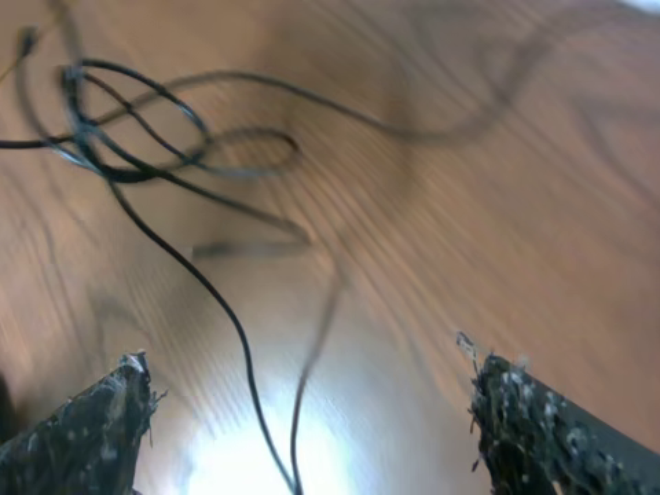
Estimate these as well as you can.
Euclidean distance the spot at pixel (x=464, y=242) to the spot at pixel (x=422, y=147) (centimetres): 10.0
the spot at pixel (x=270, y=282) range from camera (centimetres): 42.7
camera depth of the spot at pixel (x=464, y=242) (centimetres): 38.1
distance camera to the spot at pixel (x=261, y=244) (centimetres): 44.3
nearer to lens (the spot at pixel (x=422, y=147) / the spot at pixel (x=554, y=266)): spot at pixel (x=554, y=266)
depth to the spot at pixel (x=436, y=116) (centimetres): 42.5
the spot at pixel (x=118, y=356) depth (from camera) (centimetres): 45.8
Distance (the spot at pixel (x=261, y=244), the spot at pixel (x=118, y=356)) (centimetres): 19.7
